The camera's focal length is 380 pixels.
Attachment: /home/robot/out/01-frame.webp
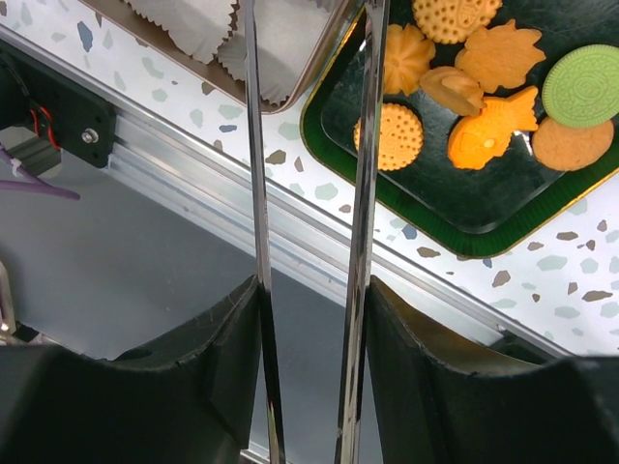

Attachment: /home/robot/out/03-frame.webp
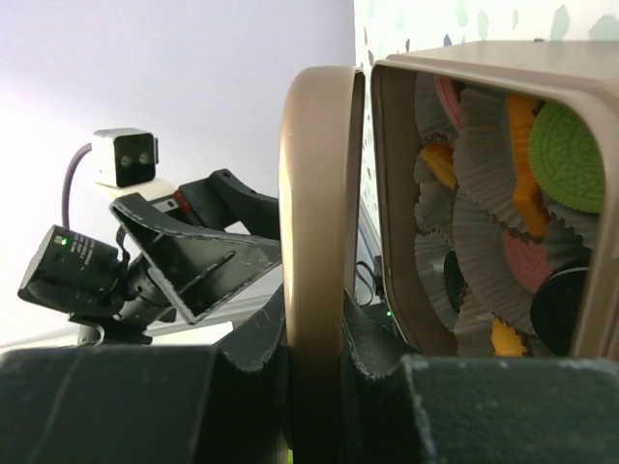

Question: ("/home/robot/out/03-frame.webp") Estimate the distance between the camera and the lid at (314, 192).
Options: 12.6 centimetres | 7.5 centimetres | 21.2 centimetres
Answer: 7.5 centimetres

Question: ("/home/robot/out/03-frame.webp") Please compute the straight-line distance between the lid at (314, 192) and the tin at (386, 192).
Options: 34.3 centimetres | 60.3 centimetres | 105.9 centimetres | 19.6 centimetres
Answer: 19.6 centimetres

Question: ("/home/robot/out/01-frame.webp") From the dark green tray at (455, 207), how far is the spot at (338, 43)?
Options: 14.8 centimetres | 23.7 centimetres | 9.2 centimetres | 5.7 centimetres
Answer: 14.8 centimetres

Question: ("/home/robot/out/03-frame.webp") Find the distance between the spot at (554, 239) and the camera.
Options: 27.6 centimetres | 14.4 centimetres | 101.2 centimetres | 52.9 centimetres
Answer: 14.4 centimetres

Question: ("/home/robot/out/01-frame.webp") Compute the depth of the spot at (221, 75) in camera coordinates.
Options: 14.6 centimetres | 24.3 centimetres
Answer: 24.3 centimetres

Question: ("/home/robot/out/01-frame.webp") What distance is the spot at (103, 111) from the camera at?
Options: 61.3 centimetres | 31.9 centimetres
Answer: 31.9 centimetres

